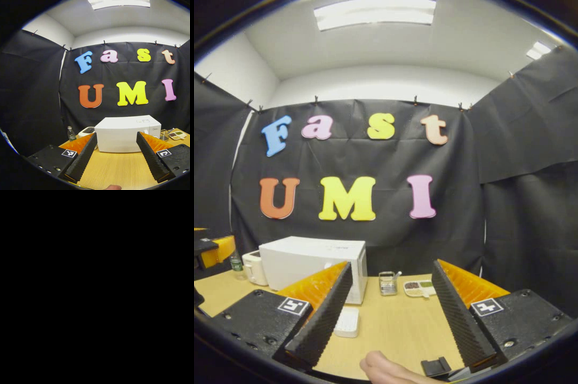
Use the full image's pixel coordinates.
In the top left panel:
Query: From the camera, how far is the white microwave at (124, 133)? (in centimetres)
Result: 39.6 centimetres.
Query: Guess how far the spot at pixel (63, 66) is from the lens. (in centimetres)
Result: 108.1 centimetres.
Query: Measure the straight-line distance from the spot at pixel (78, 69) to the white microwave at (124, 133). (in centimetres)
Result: 99.1 centimetres.
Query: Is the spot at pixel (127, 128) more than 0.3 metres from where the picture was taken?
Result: Yes.
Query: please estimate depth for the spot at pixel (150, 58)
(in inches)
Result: 31.6 inches.
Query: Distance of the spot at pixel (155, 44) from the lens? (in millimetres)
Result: 798 millimetres.
